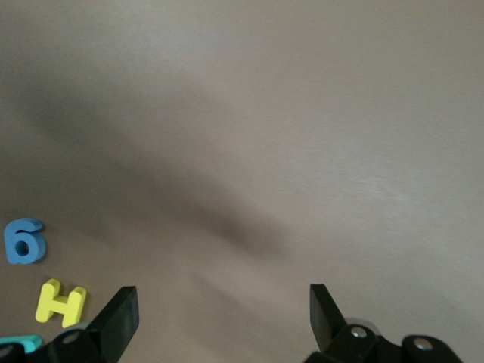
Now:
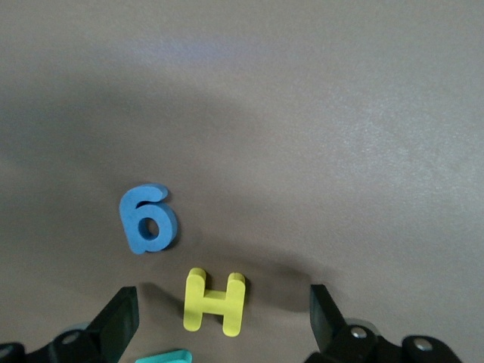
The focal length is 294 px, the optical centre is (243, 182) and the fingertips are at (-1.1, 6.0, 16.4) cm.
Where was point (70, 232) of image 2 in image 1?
out of view
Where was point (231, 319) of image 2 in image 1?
[68, 318]
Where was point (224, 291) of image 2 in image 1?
[67, 298]
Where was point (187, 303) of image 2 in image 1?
[40, 302]
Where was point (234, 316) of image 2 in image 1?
[71, 316]
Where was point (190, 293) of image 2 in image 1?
[43, 296]
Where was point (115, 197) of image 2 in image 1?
[2, 224]
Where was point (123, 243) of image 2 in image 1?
[3, 255]
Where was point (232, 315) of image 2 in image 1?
[69, 315]
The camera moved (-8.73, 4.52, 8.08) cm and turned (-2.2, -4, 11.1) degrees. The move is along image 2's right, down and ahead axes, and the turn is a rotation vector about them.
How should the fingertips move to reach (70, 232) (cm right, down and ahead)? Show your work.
In image 1: out of view, so can't triangulate
Depth ≈ 15.0 cm
Right of the camera = (x - centre x) · depth / focal length = (70 - 243) · 15.0 / 294 = -8.8 cm
Down from the camera = (y - centre y) · depth / focal length = (232 - 182) · 15.0 / 294 = 2.6 cm
Offset = (right, down, depth) - fingertips = (-8.8, 2.6, 15.0) - (-1.1, 6.0, 16.4) = (-7.7, -3.4, -1.4) cm
Would the fingertips close on that exact spot? no
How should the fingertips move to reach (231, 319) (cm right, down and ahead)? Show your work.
In image 1: (68, 318)
Lens distortion: small
Corrected for the turn = (68, 318) rotated by (2.2, 4, -11.1) degrees = (124, 328)
Disparity in x = 124 - 231 = -107 px
Pixels from centre = 124 - 243 = -119 px
Depth = (focal length · move right - pixels from centre · move ahead) / disparity = (294 · (-8.73) - (-119) · 8.08) / (-107) = (-2566.62 - (-961.52)) / (-107) = -1605.1 / (-107) = 15.0 cm
Right of the camera = (x - centre x) · depth / focal length = (231 - 243) · 15.0 / 294 = -0.6 cm
Down from the camera = (y - centre y) · depth / focal length = (319 - 182) · 15.0 / 294 = 7.0 cm
Offset = (right, down, depth) - fingertips = (-0.6, 7.0, 15.0) - (-1.1, 6.0, 16.4) = (0.5, 1.0, -1.4) cm
Would the fingertips close on that exact spot? yes
